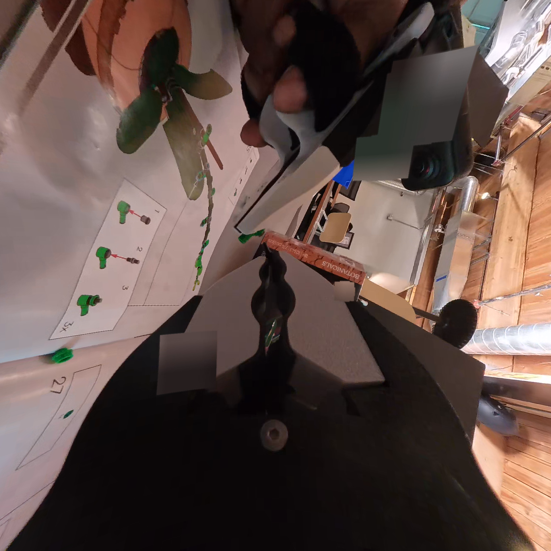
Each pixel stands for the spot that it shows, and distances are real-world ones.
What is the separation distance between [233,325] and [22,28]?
99 mm

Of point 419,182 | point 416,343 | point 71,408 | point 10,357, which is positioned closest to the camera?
point 10,357

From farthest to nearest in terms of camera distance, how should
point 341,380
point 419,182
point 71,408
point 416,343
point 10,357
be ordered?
point 416,343 → point 419,182 → point 71,408 → point 10,357 → point 341,380

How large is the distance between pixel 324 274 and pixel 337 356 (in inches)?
13.26

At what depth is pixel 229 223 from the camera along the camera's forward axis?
236mm

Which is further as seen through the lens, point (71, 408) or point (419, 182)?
point (419, 182)

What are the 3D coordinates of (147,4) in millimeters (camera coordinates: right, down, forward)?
(-48, -101, 86)

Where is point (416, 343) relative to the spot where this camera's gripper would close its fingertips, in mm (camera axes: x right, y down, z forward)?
(326, 168, 389)

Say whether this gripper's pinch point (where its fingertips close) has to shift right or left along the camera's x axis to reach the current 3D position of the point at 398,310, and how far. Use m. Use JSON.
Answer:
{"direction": "right", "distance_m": 0.291}

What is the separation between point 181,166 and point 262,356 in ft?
0.400

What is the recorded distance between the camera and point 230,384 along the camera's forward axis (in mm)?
66

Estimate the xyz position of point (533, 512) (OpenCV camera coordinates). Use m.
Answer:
(2.248, 2.067, 2.015)

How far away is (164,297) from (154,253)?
4.6 centimetres

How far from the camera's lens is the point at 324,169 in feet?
0.353

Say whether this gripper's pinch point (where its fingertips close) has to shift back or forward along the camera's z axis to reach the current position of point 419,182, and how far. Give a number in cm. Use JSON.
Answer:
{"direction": "forward", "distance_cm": 3.6}

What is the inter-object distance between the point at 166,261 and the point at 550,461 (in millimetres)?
3529

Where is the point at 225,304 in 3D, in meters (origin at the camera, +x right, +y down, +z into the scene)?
(-0.019, 0.011, 0.090)

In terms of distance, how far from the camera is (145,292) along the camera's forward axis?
153 mm

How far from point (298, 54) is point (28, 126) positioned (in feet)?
0.331

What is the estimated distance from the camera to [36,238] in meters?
0.082

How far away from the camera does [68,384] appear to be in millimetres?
121

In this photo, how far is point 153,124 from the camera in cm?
10.8

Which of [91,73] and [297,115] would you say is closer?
[91,73]

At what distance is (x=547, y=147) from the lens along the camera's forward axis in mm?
3509

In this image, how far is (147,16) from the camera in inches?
3.45

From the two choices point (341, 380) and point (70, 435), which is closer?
point (341, 380)

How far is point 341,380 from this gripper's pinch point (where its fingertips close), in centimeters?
9.1
